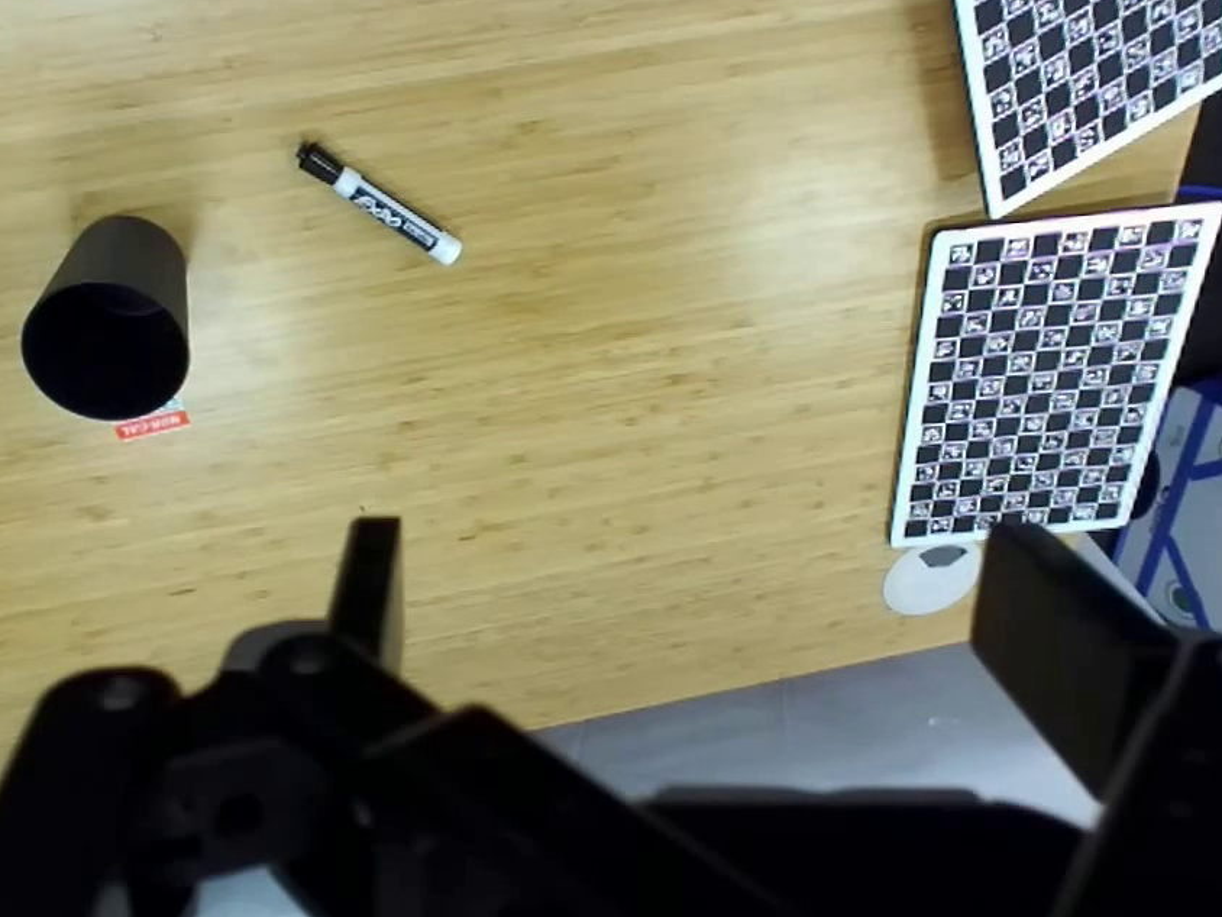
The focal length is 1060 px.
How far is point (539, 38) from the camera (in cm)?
64.6
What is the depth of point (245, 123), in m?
0.646
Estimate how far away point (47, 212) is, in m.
0.654
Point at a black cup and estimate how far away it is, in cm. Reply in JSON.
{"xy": [109, 319], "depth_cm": 65.8}
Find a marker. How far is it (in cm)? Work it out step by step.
Position in the image: (417, 229)
Edge pixels: (300, 150), (458, 257)
Span in pixels = sqrt((458 - 300)**2 + (257 - 150)**2) = 191 px
True span ~ 12.0 cm
Distance from the camera = focal length * true span / span in pixels = 1060 * 12.0 / 191 = 66.6 cm
